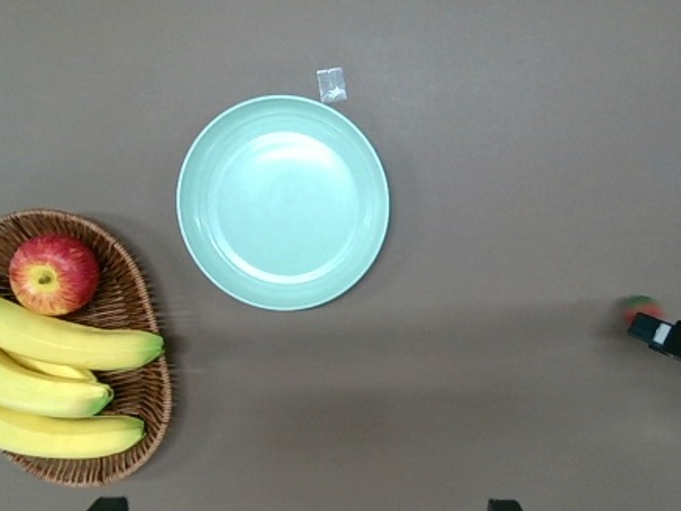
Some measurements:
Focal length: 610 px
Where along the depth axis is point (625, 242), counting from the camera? 56.7 centimeters.
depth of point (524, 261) 57.6 centimeters.
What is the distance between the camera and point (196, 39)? 58.0 centimeters.
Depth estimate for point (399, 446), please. 60.5 centimeters.
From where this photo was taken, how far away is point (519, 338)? 58.4 centimeters.
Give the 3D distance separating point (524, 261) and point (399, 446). 22.2 centimeters.
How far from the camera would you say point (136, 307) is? 58.9 centimeters.
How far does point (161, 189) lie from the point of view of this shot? 59.8 centimeters.
